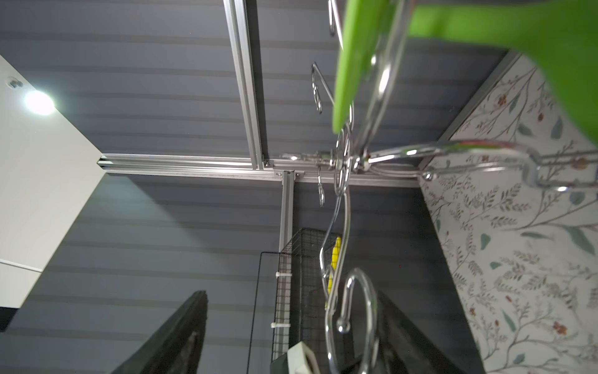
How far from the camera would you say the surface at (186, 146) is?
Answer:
Around 60.1 cm.
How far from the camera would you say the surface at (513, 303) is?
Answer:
Around 33.1 cm.
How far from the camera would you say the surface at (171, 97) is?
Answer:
Around 47.6 cm.
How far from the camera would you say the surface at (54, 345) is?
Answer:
Around 41.4 cm.
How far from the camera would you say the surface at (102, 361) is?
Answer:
Around 40.3 cm.
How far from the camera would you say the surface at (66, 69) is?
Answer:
Around 42.9 cm.
